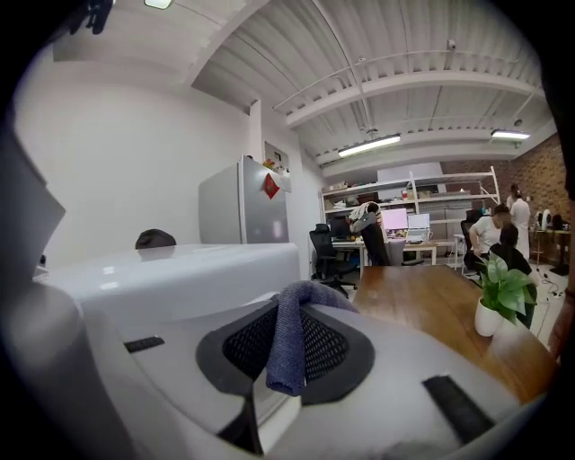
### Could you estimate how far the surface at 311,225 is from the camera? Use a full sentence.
From the viewpoint of this photo, the surface at 311,225 is 267.1 cm away.

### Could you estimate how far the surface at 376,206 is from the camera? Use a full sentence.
From the viewpoint of this photo, the surface at 376,206 is 117.3 cm away.

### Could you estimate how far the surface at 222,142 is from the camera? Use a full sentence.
From the viewpoint of this photo, the surface at 222,142 is 124.5 cm away.

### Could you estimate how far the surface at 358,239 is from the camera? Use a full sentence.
From the viewpoint of this photo, the surface at 358,239 is 253.1 cm away.

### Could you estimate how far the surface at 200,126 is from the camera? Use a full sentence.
From the viewpoint of this photo, the surface at 200,126 is 102.8 cm away.

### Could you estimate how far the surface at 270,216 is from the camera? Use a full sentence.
From the viewpoint of this photo, the surface at 270,216 is 94.0 cm away.

